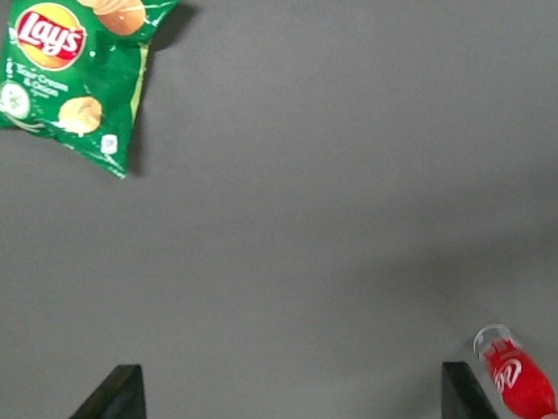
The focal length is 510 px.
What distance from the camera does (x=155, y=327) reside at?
0.65 m

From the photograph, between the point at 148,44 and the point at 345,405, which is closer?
the point at 148,44

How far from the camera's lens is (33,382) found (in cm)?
67.7

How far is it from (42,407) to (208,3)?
54.2 cm

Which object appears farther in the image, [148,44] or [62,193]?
[62,193]

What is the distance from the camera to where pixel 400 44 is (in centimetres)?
54.9

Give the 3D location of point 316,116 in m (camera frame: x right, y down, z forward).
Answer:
(0.043, -0.105, 0.574)

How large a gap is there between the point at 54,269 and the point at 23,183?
0.11 m

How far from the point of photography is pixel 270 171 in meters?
0.59

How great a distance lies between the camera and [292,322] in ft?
2.07

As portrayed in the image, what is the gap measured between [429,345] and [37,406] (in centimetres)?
50.5

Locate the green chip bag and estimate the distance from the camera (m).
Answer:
(75, 46), 0.507 m

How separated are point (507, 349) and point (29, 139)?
0.59 meters

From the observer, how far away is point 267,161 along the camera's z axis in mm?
591

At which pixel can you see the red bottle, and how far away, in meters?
[521, 384], 0.502 meters

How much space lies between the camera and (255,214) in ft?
1.99

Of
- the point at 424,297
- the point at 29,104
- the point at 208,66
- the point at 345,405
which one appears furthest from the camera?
the point at 345,405

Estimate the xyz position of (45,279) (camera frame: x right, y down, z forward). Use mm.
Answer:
(-280, 85, 645)

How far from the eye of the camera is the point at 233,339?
64.3cm
